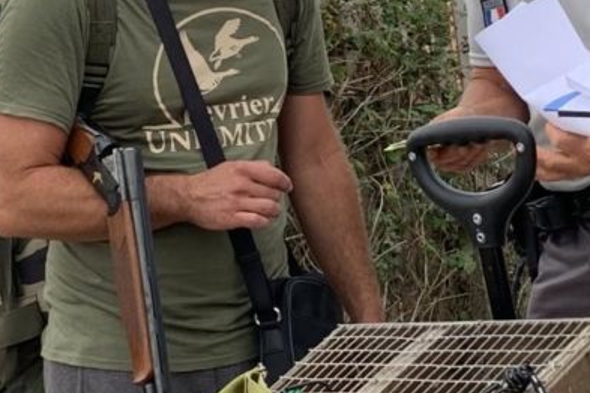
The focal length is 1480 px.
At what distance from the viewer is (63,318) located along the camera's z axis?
2.97 meters

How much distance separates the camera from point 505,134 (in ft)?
8.04

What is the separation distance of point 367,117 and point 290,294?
3193 mm

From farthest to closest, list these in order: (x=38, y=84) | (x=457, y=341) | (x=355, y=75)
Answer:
1. (x=355, y=75)
2. (x=38, y=84)
3. (x=457, y=341)

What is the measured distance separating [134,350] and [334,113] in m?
3.57

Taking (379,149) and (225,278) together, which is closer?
(225,278)

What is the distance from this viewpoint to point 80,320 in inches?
115

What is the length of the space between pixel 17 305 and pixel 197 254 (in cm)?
130

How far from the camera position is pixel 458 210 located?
2.49 meters

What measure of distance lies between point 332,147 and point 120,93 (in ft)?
2.06

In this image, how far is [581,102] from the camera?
2.46m

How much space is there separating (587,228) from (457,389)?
1146 mm

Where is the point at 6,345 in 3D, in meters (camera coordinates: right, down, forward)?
(-0.79, 0.41, 4.03)

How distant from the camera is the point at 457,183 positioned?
6231 millimetres

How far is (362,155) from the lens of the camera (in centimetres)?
608

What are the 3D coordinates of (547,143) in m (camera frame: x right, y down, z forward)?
(0.54, -0.12, 3.19)

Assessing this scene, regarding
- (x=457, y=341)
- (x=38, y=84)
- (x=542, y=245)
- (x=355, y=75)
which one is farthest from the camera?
(x=355, y=75)

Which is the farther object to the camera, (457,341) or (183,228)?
(183,228)

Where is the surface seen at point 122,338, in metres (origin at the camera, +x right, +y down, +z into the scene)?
(-0.33, 0.27, 2.84)

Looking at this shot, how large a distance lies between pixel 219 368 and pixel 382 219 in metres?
3.21

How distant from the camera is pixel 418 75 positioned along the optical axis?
6.17m

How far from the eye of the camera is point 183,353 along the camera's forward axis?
9.47 feet

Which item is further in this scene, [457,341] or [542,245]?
[542,245]
